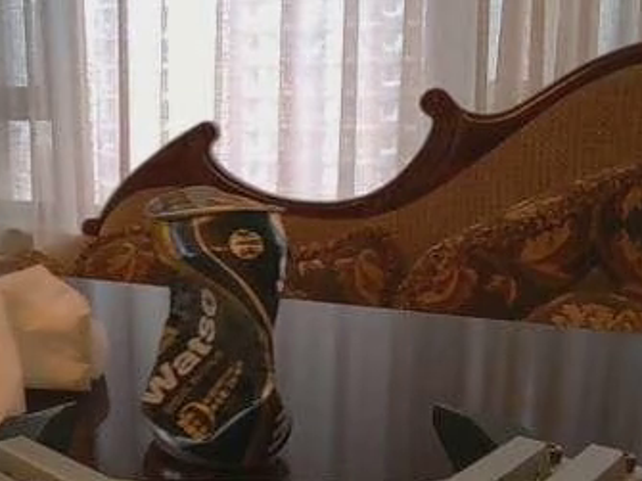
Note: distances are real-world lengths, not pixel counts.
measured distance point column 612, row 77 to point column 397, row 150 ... 3 ft.
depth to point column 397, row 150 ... 8 ft.
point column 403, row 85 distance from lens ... 8 ft.
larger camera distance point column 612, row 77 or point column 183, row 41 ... Point column 183, row 41.
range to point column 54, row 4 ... 8 ft.
